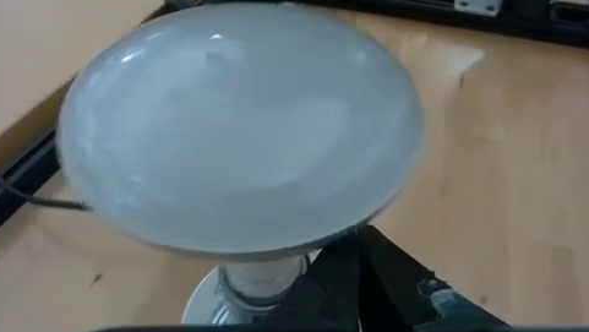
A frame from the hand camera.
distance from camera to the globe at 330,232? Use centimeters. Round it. 9 centimeters
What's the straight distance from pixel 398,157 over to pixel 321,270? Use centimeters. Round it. 4 centimeters
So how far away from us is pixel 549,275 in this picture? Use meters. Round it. 0.24 meters
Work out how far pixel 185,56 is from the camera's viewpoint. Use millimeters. 116 millimeters
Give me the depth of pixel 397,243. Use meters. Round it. 0.26 meters
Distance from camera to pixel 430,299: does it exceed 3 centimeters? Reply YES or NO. YES
